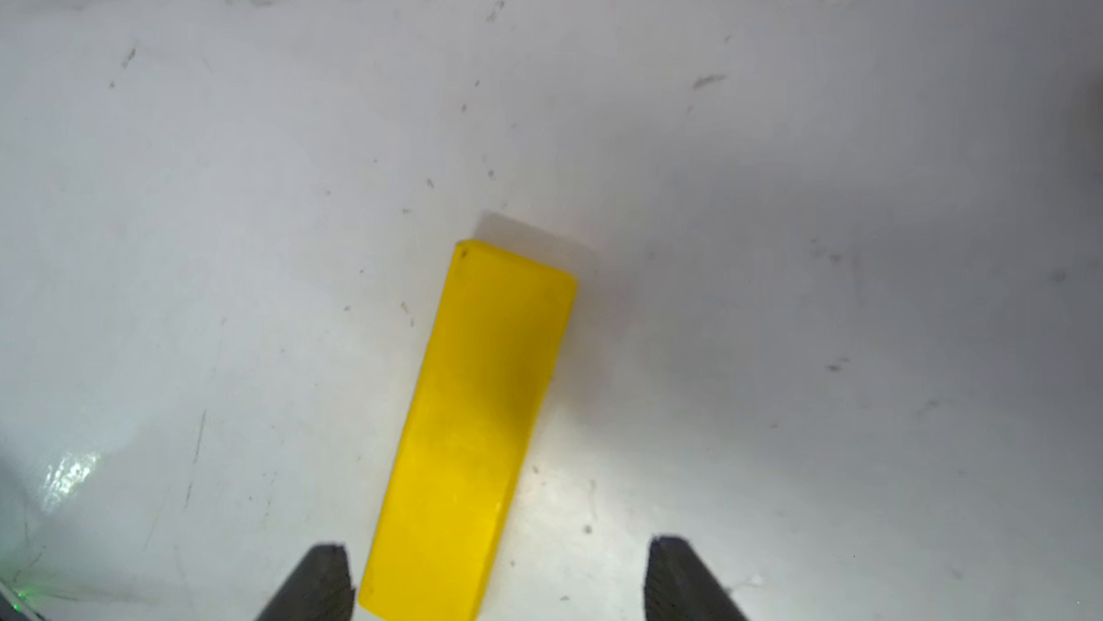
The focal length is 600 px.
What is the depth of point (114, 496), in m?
0.19
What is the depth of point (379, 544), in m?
0.15
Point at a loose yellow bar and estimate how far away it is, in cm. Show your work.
Pixel: (472, 441)
Opposite edges: (403, 429), (522, 465)
Span in the image = √((522 - 403)² + (465 - 429)²) = 124 px
True span ≈ 3.1 cm
Depth = focal length × true span / span in the image = 600 × 3.1 / 124 = 15.0 cm
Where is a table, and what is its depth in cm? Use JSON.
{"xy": [850, 358], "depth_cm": 13.9}
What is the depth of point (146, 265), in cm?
18.6
